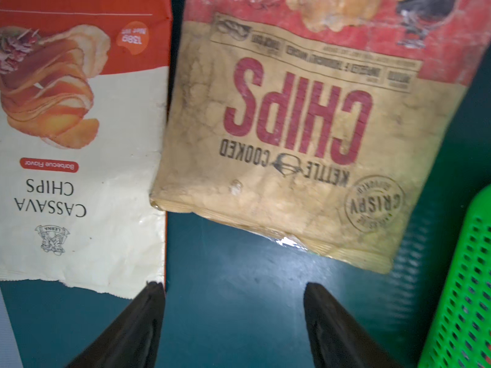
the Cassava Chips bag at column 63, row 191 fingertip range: 17.4 centimetres
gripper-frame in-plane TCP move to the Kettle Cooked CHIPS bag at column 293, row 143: right 4.6 centimetres and up 3.9 centimetres
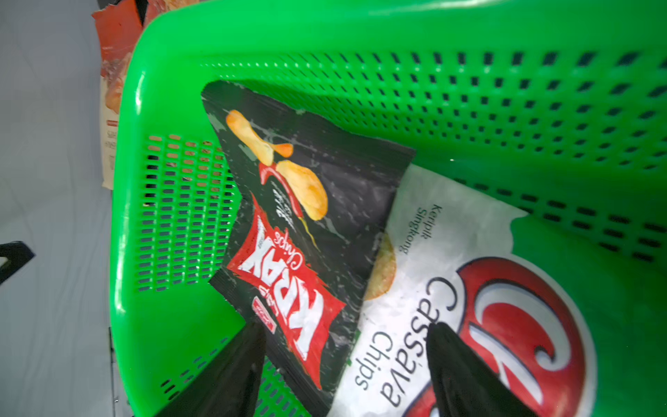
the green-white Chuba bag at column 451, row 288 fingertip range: 6.8 centimetres
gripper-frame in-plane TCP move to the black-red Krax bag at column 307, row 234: left 2.1 centimetres and up 1.0 centimetres
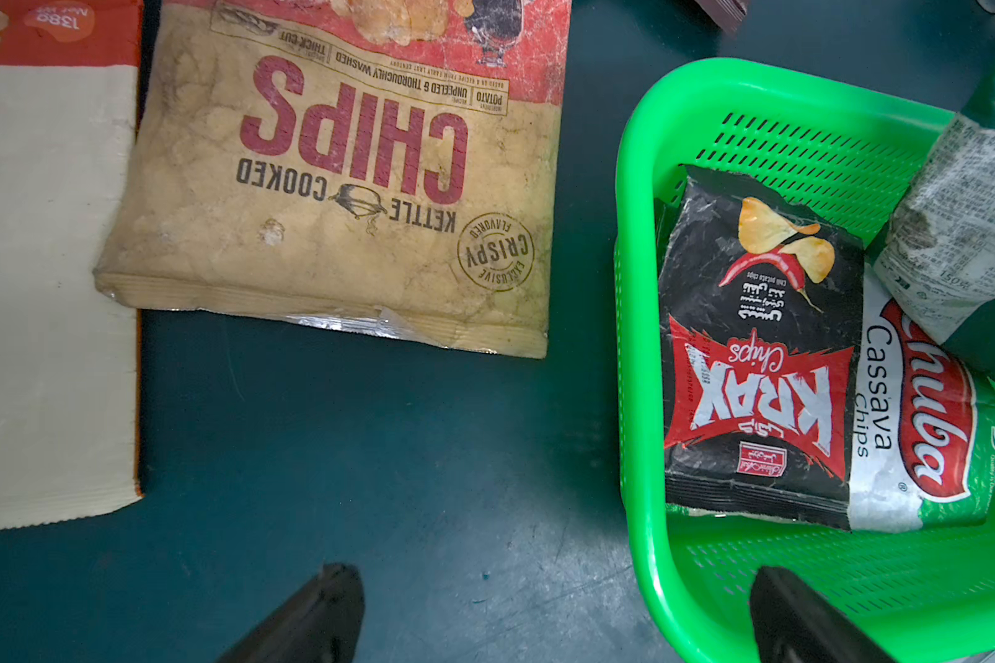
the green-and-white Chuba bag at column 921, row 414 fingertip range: 29.0 centimetres
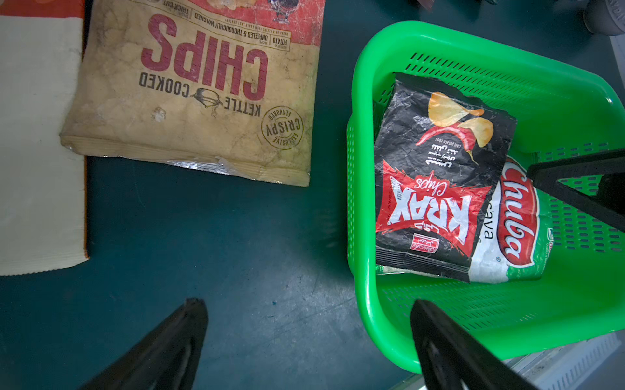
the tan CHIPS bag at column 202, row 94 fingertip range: 20.3 centimetres
